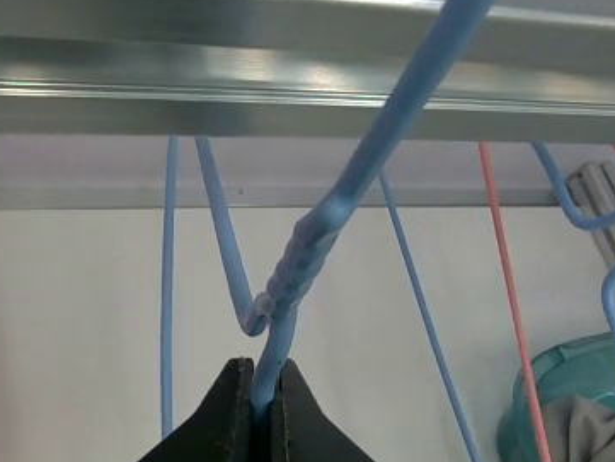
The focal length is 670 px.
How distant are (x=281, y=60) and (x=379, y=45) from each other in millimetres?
14

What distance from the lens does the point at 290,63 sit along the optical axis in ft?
0.321

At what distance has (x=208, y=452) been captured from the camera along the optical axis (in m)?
0.088

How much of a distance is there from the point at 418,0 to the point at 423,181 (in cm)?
68.5

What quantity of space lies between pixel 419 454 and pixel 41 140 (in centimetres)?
43.6

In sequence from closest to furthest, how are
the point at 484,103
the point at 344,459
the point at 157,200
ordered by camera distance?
the point at 344,459 → the point at 484,103 → the point at 157,200

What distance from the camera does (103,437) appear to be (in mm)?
513

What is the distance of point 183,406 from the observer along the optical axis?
54.9 centimetres

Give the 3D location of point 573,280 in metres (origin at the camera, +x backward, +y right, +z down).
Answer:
(-0.777, 0.301, 0.058)

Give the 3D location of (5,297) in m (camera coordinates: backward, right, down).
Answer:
(-0.546, -0.257, 0.056)

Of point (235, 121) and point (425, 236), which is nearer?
point (235, 121)

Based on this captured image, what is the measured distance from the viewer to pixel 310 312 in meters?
0.639

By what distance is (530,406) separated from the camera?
0.556 metres

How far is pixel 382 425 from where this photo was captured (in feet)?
1.973

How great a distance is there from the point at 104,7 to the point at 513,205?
779 millimetres

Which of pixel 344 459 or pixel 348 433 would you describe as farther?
pixel 348 433

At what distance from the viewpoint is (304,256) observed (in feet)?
0.342
